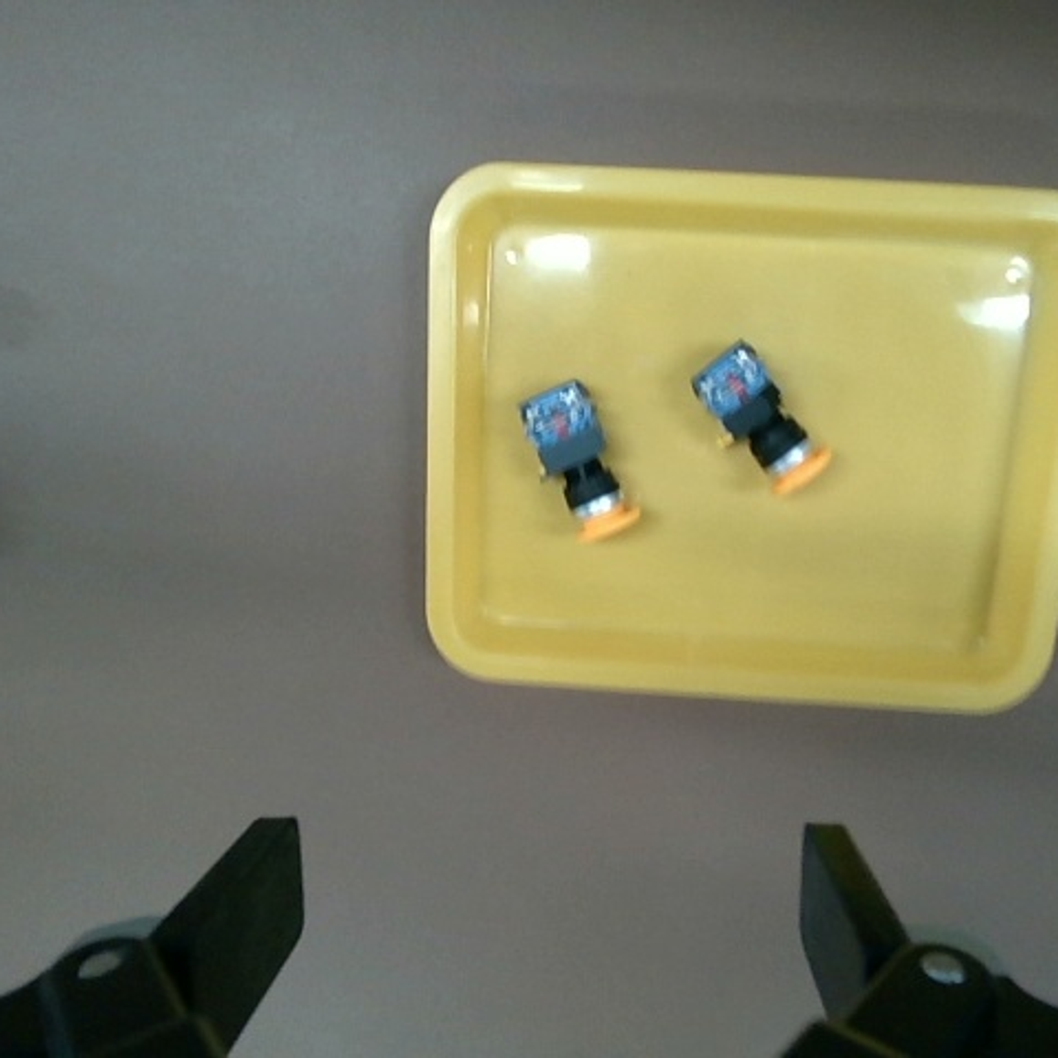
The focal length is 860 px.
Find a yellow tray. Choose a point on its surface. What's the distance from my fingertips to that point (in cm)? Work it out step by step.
Where the fingertips would meet: pixel (560, 842), depth: about 16.4 cm
Yellow tray: pixel (922, 318), depth: about 44.2 cm
Ahead = object depth - fingertip depth = 44.2 - 16.4 = 27.8 cm
Right of the fingertips: about 17.0 cm
Down from the fingertips: about -17.1 cm
Total distance = sqrt(ahead^2 + right^2 + down^2) = sqrt(27.8^2 + 17.0^2 + (-17.1)^2) = 36.8 cm
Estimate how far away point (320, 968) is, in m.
0.54
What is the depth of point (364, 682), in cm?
49.8
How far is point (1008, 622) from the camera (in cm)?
46.2
